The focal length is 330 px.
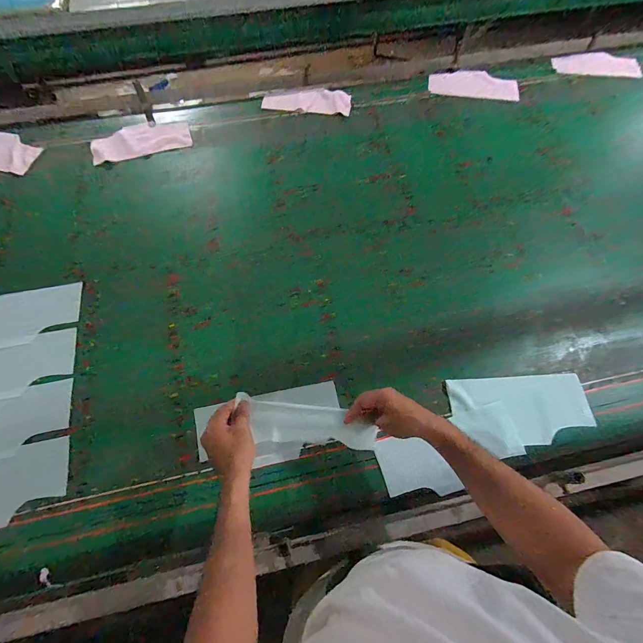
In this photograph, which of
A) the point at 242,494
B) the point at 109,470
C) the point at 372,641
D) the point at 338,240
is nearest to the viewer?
the point at 372,641

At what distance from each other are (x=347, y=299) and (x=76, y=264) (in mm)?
674

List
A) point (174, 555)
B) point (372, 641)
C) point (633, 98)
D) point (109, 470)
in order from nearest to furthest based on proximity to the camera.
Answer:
1. point (372, 641)
2. point (174, 555)
3. point (109, 470)
4. point (633, 98)

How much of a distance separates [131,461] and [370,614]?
523mm

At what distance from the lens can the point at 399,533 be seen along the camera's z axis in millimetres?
586

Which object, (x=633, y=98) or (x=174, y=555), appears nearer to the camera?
(x=174, y=555)

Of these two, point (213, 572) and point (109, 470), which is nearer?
point (213, 572)

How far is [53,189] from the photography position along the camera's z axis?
0.882 metres

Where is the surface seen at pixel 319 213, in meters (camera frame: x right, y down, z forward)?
(-0.005, -0.274, 0.839)

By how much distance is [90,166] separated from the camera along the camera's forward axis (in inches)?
36.17

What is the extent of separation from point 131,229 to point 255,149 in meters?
0.411

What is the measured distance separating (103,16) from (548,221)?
172.1cm

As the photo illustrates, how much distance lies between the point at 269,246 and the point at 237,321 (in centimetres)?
20.6

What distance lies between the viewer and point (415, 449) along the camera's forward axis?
63.9 centimetres

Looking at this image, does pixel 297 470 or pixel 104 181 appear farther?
pixel 104 181

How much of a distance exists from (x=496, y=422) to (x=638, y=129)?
1.154 m

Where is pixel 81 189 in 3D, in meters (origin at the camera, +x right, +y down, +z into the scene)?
(-0.654, -0.356, 0.891)

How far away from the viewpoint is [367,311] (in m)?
0.802

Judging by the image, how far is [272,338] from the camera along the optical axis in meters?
0.767

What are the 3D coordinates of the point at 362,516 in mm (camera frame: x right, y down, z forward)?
(75, 365, 600)

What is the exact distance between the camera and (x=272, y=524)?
0.577m

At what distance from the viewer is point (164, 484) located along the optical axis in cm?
61.9

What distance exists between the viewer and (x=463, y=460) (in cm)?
47.6
